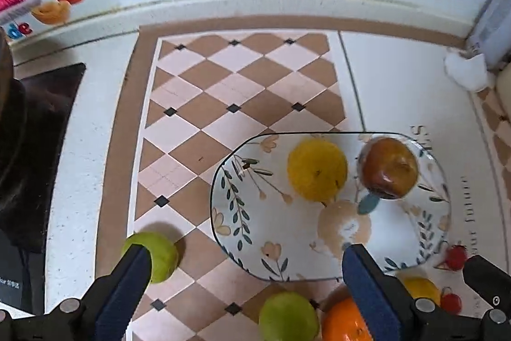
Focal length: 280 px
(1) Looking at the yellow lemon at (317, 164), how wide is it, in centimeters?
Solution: roughly 5.9 cm
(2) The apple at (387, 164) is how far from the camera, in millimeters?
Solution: roughly 256 mm
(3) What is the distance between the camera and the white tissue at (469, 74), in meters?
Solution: roughly 0.354 m
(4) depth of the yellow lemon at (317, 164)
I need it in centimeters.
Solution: roughly 25.9 cm
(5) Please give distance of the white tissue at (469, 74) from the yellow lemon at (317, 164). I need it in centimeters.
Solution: roughly 36.8 cm
